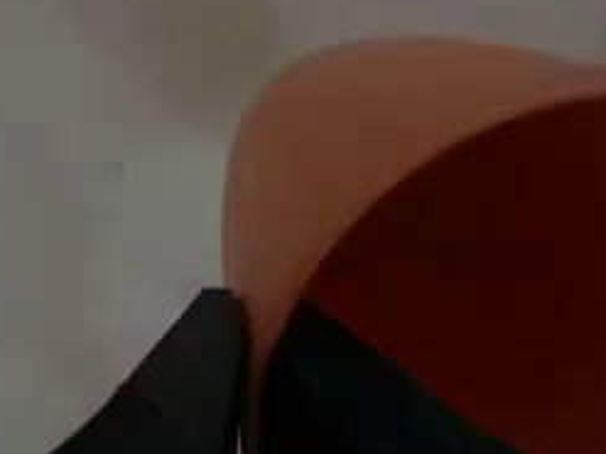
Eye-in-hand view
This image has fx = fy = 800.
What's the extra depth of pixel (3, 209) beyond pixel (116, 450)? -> 5.9 inches
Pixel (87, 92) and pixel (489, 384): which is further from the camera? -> pixel (87, 92)
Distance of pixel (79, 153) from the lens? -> 8.5 inches
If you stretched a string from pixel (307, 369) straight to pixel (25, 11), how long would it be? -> 6.0 inches
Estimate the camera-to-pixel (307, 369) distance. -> 3.2 inches
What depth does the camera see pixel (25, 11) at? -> 7.7 inches
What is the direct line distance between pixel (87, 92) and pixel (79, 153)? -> 0.7 inches
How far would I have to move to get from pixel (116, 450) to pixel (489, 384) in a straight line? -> 4.1 inches
